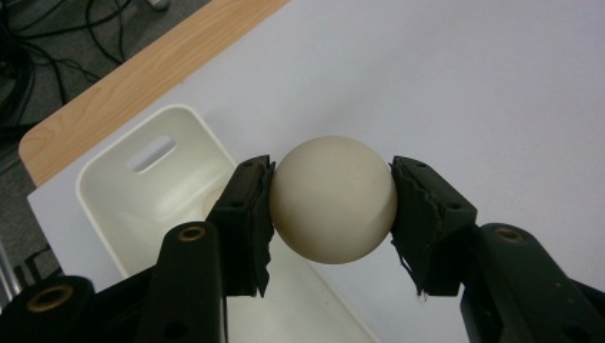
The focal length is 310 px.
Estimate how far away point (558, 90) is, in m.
0.298
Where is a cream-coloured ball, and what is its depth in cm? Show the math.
Pixel: (333, 195)
Endpoints: (270, 200), (395, 200)
Size in the image = 395 - 270 = 125 px
Physical size ~ 3.8 cm
Depth = focal length * physical size / size in the image = 310 * 3.8 / 125 = 9.4 cm
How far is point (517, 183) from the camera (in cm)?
27.4
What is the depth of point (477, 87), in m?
0.308
